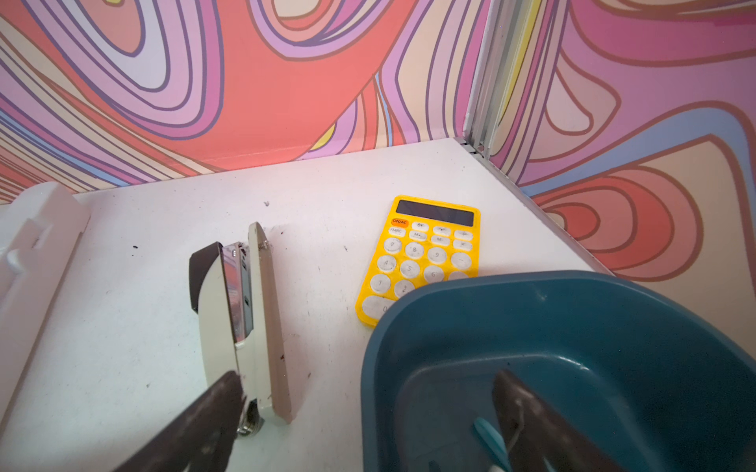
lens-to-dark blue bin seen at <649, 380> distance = 5.5 in
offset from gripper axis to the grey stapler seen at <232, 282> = left 4.2 in / down 1.4 in
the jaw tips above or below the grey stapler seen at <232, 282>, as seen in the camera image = below
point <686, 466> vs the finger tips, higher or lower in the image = lower
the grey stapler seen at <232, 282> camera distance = 8.2 in
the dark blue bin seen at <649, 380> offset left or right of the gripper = right 5.9 in
